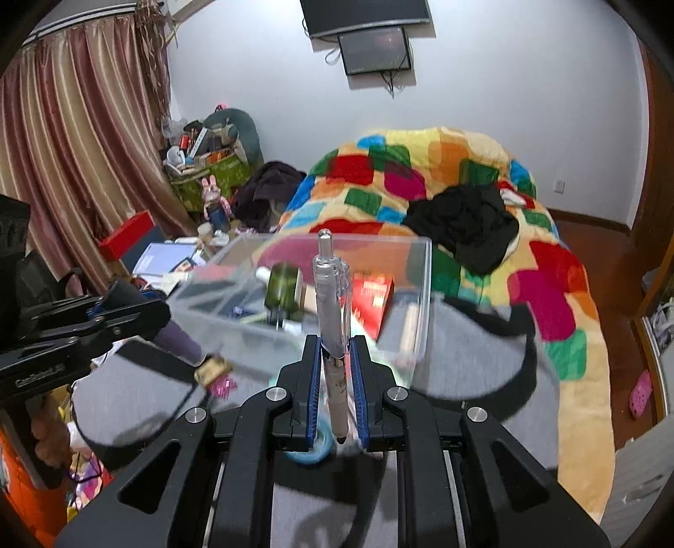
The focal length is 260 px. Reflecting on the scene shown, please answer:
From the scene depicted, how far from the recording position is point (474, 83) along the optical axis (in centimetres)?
103.2

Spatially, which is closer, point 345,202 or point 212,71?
point 345,202

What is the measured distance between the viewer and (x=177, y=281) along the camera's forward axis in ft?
2.46

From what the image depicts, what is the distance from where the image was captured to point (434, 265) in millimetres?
491

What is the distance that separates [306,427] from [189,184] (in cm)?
199.2

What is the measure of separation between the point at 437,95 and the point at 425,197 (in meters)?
1.02

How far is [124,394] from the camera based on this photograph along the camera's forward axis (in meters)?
0.23

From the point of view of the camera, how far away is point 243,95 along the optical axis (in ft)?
4.85

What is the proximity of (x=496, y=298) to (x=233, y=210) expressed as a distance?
0.98 meters

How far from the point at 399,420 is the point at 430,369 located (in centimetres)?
17.3

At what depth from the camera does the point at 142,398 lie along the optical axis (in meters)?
0.22

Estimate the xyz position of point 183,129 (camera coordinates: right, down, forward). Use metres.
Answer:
(-1.186, -1.210, 1.590)

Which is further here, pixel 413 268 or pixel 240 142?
pixel 240 142

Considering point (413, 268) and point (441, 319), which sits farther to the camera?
point (413, 268)

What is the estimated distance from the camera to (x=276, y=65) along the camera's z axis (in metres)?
1.28

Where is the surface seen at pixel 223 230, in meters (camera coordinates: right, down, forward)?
(-0.504, -0.234, 1.140)

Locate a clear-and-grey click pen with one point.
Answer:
[331, 303]

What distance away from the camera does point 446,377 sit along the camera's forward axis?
0.695ft
